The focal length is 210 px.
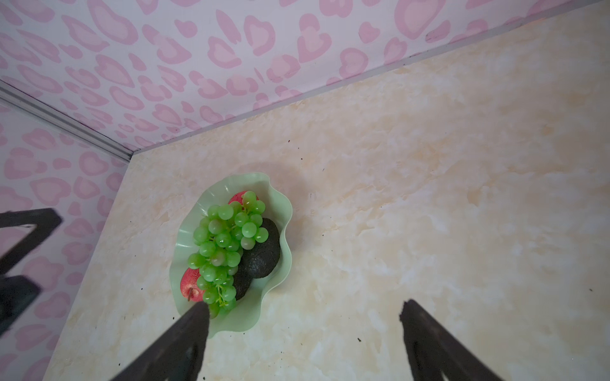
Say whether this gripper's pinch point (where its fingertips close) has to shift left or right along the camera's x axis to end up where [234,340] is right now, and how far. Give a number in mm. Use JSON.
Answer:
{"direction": "left", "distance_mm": 104}

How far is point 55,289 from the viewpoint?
0.57 meters

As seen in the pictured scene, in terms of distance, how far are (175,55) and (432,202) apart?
0.53 meters

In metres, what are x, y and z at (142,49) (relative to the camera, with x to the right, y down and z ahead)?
(-0.321, -0.262, 0.426)

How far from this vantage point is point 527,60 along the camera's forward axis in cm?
29.9

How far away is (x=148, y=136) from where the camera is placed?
671mm

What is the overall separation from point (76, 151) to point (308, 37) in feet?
2.48

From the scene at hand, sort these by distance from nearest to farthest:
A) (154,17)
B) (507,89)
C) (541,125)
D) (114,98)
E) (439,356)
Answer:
(439,356) < (541,125) < (507,89) < (154,17) < (114,98)

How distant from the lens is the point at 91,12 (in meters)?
0.37

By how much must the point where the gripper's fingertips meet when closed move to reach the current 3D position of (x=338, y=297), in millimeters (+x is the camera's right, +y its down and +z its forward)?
(48, 85, 194)

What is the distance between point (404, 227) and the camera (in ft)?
0.94

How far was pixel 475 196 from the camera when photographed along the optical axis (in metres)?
0.27

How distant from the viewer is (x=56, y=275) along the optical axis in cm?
58.1

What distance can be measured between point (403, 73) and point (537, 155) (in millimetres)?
223

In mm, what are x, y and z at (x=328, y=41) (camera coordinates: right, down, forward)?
(47, -255, 393)

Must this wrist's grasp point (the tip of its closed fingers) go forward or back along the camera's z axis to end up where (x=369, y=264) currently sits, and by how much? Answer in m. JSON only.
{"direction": "forward", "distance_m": 0.193}

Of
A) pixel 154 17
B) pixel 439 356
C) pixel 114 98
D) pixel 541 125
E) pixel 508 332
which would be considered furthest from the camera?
pixel 114 98

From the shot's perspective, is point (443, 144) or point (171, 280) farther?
point (171, 280)

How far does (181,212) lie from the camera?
0.49 m

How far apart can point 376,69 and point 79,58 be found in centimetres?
61.8

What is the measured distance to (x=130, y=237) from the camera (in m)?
0.54

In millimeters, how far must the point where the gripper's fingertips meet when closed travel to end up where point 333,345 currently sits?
225

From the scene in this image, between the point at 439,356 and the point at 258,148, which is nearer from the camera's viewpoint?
the point at 439,356

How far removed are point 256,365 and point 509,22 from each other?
24.95 inches

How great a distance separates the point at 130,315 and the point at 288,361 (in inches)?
14.63

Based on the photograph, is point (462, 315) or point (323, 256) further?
point (323, 256)

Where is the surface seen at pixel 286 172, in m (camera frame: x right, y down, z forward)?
(-0.031, -0.030, 0.404)
